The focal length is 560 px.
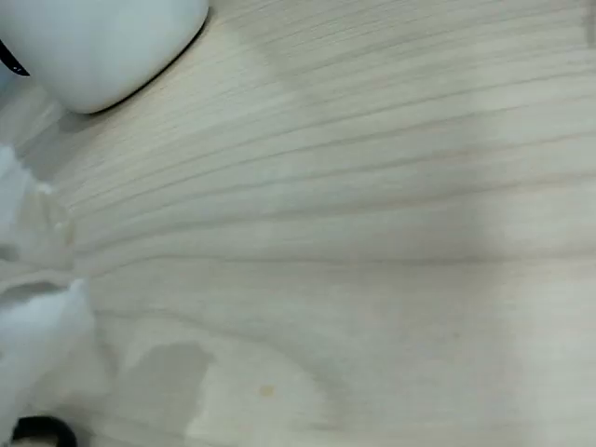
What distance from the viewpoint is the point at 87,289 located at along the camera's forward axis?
12.2 centimetres

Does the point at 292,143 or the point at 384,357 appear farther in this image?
the point at 292,143

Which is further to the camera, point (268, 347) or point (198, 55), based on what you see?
point (198, 55)

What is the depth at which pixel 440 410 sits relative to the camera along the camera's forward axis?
65mm

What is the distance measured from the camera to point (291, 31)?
15.4 centimetres

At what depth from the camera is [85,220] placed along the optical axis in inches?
5.78

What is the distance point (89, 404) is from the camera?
0.095 meters

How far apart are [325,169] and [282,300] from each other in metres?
0.029

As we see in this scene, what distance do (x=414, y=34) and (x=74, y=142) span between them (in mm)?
148

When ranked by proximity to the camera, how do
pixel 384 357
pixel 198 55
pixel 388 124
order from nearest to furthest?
pixel 384 357 < pixel 388 124 < pixel 198 55

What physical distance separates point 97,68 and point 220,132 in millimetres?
78

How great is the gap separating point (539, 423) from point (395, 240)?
38mm

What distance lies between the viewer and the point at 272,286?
0.304 ft

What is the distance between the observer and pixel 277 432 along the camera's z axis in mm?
74

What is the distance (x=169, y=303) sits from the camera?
10.3 cm

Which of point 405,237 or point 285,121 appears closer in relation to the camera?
point 405,237

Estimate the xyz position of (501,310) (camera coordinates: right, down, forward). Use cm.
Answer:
(2.3, 1.0, 6.9)

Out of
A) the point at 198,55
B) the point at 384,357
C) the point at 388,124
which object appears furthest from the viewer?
the point at 198,55

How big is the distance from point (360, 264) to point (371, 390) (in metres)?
0.022

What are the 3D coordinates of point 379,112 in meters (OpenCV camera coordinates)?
(0.011, -0.024, 0.107)

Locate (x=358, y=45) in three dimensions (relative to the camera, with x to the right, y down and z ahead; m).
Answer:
(0.009, -0.047, 0.128)

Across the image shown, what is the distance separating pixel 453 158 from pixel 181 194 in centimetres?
6.7

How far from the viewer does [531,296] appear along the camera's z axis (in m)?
0.067
